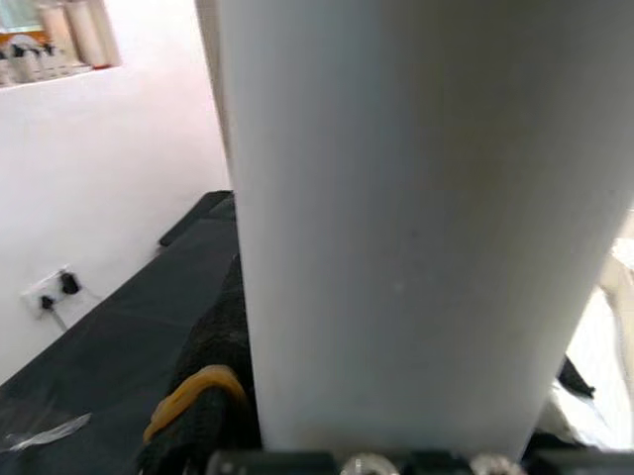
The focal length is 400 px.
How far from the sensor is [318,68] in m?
0.041

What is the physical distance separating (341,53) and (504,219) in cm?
2.6

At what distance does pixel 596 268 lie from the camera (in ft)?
0.176

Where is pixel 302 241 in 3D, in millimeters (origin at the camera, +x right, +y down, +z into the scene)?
(-2, 1, 51)

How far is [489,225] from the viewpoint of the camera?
4.5cm

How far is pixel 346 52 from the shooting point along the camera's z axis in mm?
39

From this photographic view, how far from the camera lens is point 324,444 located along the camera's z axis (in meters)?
0.066

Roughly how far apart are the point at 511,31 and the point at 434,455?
0.193 ft

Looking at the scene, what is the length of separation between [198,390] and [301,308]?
0.086ft

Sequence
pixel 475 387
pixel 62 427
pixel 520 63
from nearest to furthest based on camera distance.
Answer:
pixel 520 63 < pixel 475 387 < pixel 62 427

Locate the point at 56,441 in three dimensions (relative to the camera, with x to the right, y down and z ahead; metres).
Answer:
(-0.190, 0.148, 0.290)

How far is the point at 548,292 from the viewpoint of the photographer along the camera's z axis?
5.2cm

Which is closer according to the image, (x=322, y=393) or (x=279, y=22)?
(x=279, y=22)

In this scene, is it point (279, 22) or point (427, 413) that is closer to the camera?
point (279, 22)

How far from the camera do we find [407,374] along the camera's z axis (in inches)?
2.25

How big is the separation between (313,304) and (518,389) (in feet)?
0.113

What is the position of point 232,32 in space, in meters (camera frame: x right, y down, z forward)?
(-0.010, -0.023, 0.045)

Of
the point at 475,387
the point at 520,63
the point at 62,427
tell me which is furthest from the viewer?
the point at 62,427

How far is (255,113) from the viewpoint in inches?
1.86

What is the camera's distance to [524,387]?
61mm

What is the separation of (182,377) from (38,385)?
1.170 feet

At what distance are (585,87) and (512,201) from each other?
0.043 feet

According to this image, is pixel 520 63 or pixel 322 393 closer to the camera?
pixel 520 63
